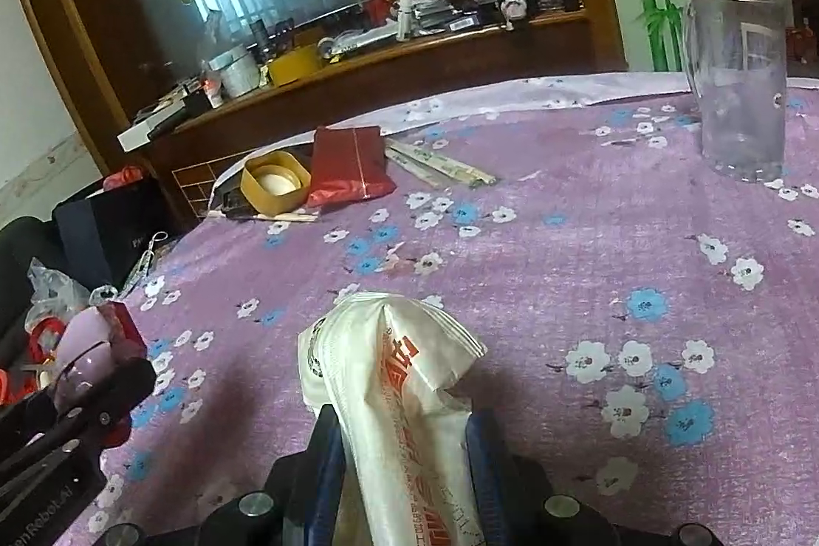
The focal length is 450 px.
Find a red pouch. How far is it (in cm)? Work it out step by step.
Location: (347, 158)
Endpoints: (311, 167), (384, 165)
Size in the image = √((384 − 311)² + (167 − 165)²) = 73 px
Real size ≈ 7.8 cm
Distance = focal length × real size / size in the image = 450 × 7.8 / 73 = 48.1 cm
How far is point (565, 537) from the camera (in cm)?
6.8
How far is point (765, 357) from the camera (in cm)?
17.4
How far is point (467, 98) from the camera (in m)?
0.55
